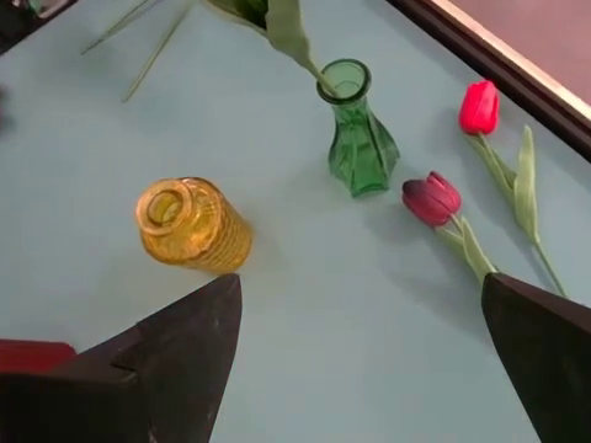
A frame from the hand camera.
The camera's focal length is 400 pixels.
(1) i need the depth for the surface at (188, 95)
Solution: It's 45.8cm away.
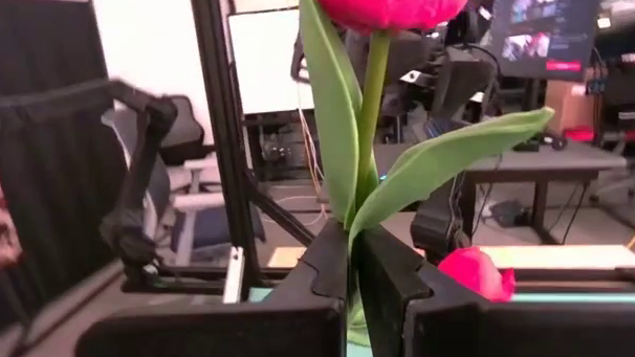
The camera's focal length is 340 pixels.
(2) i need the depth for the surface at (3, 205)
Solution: It's 185.3cm away.
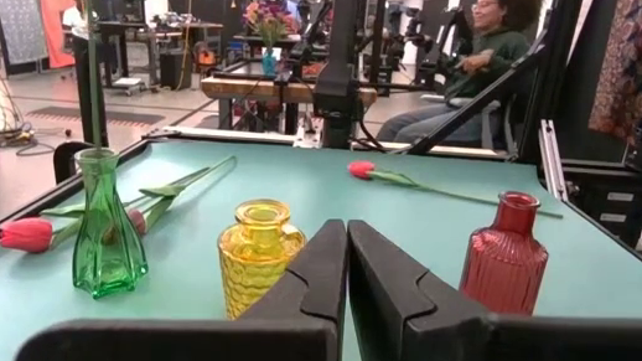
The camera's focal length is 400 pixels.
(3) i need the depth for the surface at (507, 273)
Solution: It's 31.1cm away.
